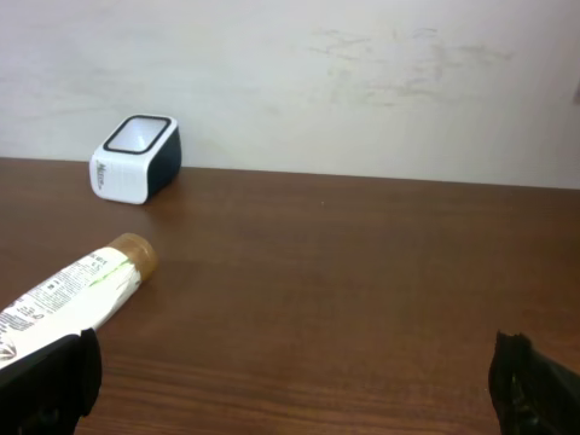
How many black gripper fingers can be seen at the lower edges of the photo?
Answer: Two
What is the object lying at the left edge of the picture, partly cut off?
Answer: A bottle with a label
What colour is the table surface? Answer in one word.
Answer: Brown
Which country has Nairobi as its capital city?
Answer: Kenya
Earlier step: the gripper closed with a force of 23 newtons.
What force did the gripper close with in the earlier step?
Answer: 23 newtons
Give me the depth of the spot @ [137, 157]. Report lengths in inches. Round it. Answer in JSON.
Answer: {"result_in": 20}
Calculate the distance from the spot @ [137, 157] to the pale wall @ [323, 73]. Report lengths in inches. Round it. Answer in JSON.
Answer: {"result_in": 11}
